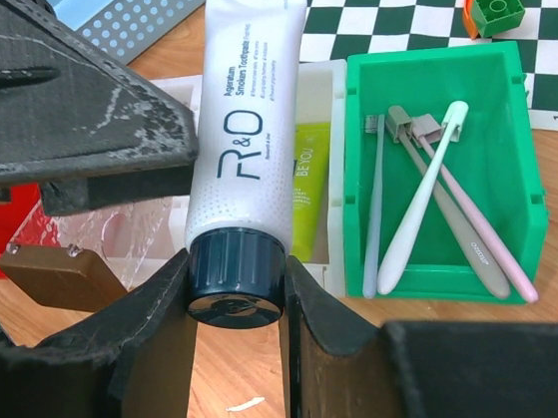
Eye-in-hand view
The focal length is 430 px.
Between the spot at (82, 330) and the spot at (189, 299), which is at greater depth?
spot at (189, 299)

I need the depth offset of the spot at (299, 181) relative to the spot at (211, 1), please. [inches]
8.2

If I'm looking through this camera, how far away is the spot at (175, 287) (inches)?
4.1

What's the depth of the spot at (249, 349) in this frame (inches)?
13.9

What's the distance between the spot at (299, 181) and the spot at (211, 1) (inches)?
8.6

